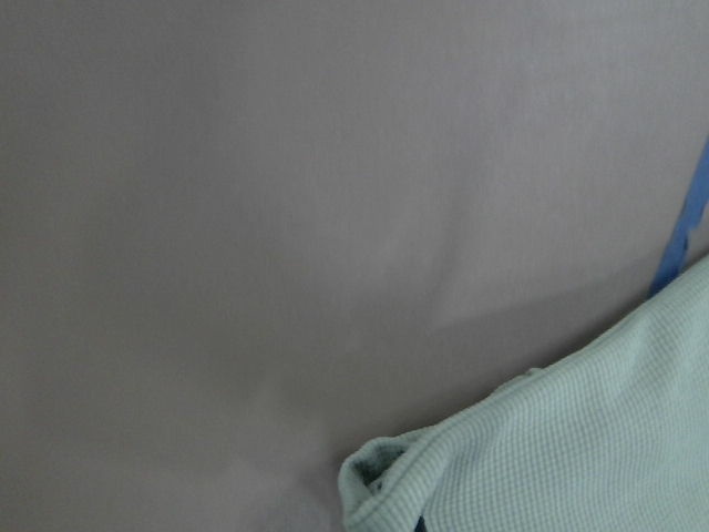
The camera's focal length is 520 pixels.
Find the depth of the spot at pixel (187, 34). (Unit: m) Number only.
0.164
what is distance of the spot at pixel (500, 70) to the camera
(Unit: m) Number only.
0.182
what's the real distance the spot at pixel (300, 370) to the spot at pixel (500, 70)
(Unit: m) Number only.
0.125
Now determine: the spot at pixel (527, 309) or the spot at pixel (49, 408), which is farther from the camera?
spot at pixel (527, 309)
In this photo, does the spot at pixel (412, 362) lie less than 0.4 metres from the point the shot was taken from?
yep
